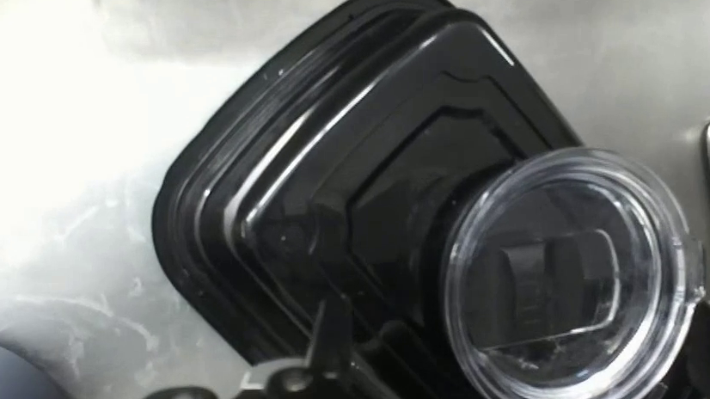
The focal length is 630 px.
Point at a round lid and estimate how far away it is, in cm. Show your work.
Position in the image: (571, 279)
Edge pixels: (454, 348), (687, 228)
Size in the image = √((687 - 454)² + (348 - 228)²) = 262 px
Actual size ≈ 8.6 cm
Distance from the camera = focal length · actual size / size in the image = 630 · 8.6 / 262 = 20.7 cm
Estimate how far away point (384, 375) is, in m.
0.202
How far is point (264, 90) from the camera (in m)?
0.215
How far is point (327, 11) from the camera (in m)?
0.233
